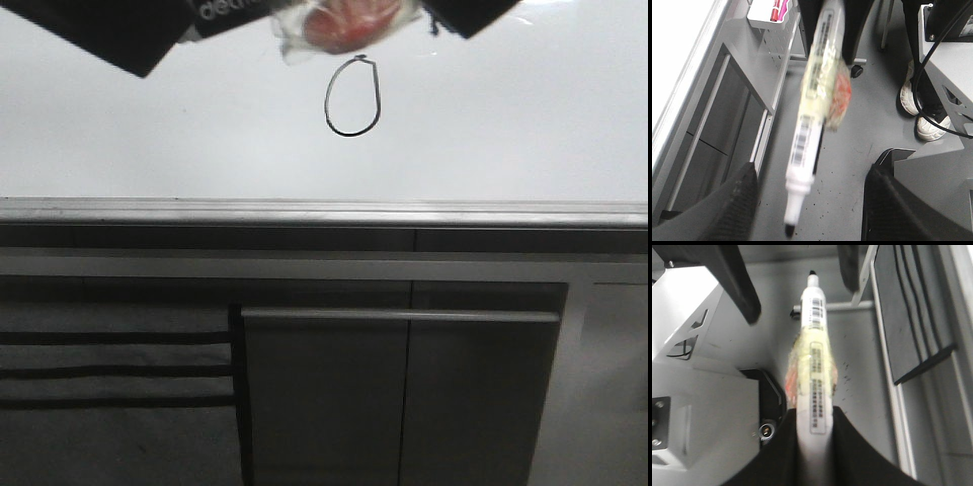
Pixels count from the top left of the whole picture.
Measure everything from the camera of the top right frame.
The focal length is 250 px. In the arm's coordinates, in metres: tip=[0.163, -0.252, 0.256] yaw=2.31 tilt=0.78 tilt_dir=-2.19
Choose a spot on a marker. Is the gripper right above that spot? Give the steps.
Marker: pixel (812, 111)
Spot straight below the gripper: (811, 180)
Offset right in the image ~ 0.002 m
Offset up in the image ~ 0.029 m
Image right, in the arm's axes = (cos(yaw), sin(yaw)) = (cos(2.31), sin(2.31)) = (-0.674, 0.739)
Image up, in the arm's axes = (-sin(yaw), cos(yaw)) = (-0.739, -0.674)
Move = offset right * image right + offset up * image up = 0.002 * (-0.674, 0.739) + 0.029 * (-0.739, -0.674) = (-0.023, -0.018) m
Target = tip + move = (0.163, -0.252) + (-0.023, -0.018) = (0.140, -0.270) m
Length of the move = sqrt((-0.023)**2 + (-0.018)**2) = 0.029 m
Lined up (within 0.02 m)? 0.029 >= 0.02, so no
